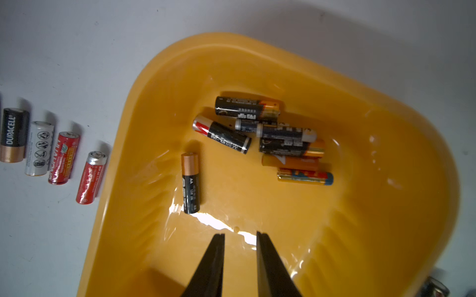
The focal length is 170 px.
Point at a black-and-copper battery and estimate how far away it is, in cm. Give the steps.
Pixel: (191, 187)
Edges: (189, 152), (191, 213)
Apparent size = sqrt((191 - 189)^2 + (213 - 152)^2) = 61 px
Real size ≈ 4.9 cm
Distance = focal length * real size / apparent size = 170 * 4.9 / 61 = 13.7 cm
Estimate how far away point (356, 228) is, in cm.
12.1
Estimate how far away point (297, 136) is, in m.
0.119
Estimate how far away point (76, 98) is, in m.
0.152
